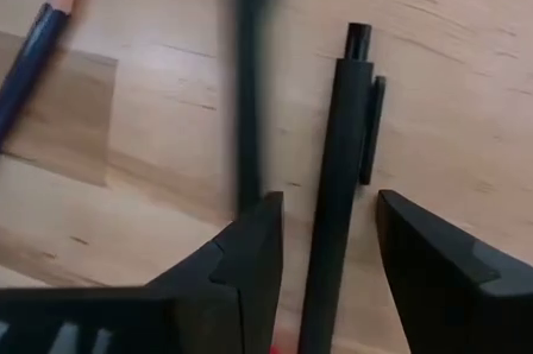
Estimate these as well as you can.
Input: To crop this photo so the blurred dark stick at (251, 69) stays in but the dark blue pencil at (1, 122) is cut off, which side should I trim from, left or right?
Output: Left
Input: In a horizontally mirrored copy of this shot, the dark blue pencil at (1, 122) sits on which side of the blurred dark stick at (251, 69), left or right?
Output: Right
